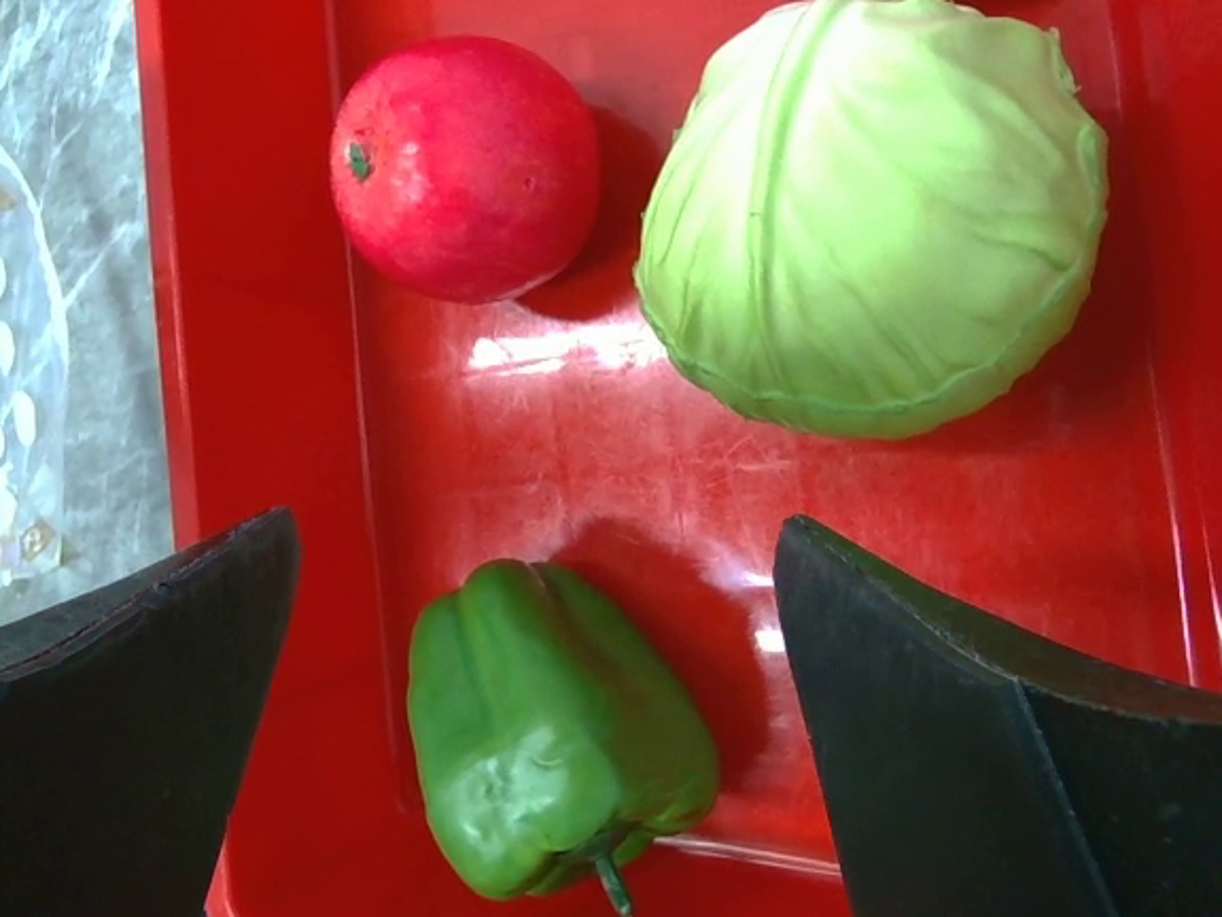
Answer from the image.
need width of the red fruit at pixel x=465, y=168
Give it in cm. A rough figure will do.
The red fruit at pixel x=465, y=168: about 8 centimeters.
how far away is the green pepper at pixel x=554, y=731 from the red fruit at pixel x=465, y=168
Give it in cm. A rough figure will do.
~15 centimeters
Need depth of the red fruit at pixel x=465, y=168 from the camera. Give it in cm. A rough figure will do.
22 centimeters or so.
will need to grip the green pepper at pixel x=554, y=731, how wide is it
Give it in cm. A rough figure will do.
roughly 8 centimeters
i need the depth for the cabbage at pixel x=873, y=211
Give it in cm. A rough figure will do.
Its depth is about 15 centimeters.
